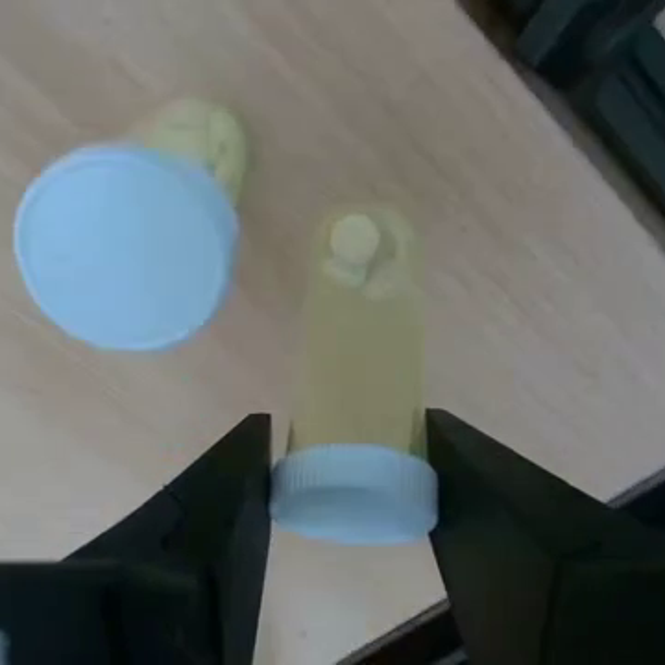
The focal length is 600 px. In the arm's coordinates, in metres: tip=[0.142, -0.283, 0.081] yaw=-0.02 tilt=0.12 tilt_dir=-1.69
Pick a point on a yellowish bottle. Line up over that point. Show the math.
Yellowish bottle: pixel (353, 473)
Going straight down, the gripper lands at: (340, 438)
Gap right in the picture ≈ 0.000 m
Gap up in the picture ≈ 0.010 m, ignoring height (the point only appears below the landing spot because of the viewpoint)
Picture right, in the arm's axes = (cos(yaw), sin(yaw)) = (cos(-0.02), sin(-0.02)) = (1.000, -0.020)
Picture up, in the arm's axes = (-sin(yaw), cos(yaw)) = (0.020, 1.000)
Move = gap right · picture right + gap up · picture up = 0.000 · (1.000, -0.020) + 0.010 · (0.020, 1.000) = (0.000, 0.010) m
New position = tip + move = (0.142, -0.283) + (0.000, 0.010) = (0.142, -0.273) m
Length of the move = √(0.000² + 0.010²) = 0.010 m
Lined up to begin with (within 0.02 m)? 0.010 < 0.02, so yes
